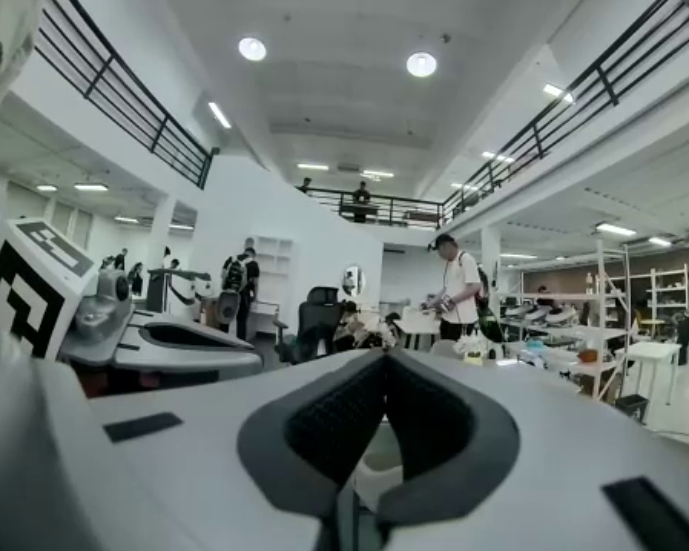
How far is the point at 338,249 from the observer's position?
4.37 metres

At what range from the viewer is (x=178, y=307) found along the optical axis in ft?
11.15

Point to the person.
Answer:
(458, 283)

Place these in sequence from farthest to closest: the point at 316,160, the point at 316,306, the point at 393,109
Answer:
the point at 316,160 > the point at 393,109 > the point at 316,306

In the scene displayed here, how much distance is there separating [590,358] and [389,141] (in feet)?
23.14

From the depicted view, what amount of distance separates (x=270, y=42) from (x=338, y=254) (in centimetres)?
475.9

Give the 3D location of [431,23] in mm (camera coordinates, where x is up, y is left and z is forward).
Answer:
(4418, -1347, 2446)

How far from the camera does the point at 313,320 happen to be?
219.5 cm

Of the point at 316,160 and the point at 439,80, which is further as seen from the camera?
the point at 316,160

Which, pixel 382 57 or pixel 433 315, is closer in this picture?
pixel 433 315

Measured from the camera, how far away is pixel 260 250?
4.36 m

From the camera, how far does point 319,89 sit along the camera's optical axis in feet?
15.64

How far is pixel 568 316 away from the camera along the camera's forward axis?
204.4 cm

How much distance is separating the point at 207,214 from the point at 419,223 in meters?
5.15

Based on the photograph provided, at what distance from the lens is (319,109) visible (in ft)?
17.98

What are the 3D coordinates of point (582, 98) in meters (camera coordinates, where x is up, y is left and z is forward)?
(2.039, -2.782, 1.350)

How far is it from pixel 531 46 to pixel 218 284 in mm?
6678

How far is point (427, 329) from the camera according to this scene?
2.35 meters
